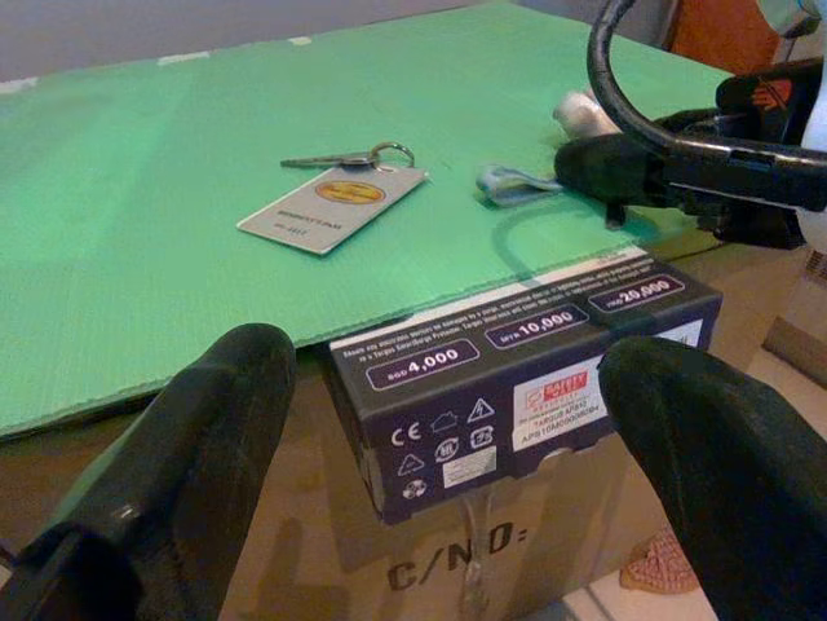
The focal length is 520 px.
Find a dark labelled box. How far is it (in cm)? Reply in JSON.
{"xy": [458, 395], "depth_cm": 16.0}
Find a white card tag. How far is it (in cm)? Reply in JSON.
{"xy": [323, 212], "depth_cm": 23.7}
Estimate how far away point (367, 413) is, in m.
0.15
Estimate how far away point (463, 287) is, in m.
0.20
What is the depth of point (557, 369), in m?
0.17
